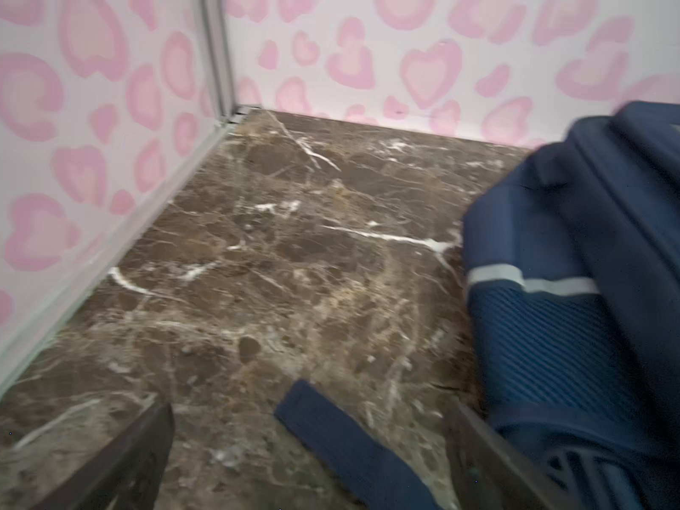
Q: Estimate the distance from the camera to pixel (349, 190).
A) 305 millimetres
B) 648 millimetres
C) 1378 millimetres
A: A
Q: Pixel (522, 91) is how far from the camera?
A) 763 millimetres
B) 388 millimetres
A: B
Q: Depth of pixel (586, 23) from the viewer?
A) 535 millimetres
B) 339 millimetres
A: B
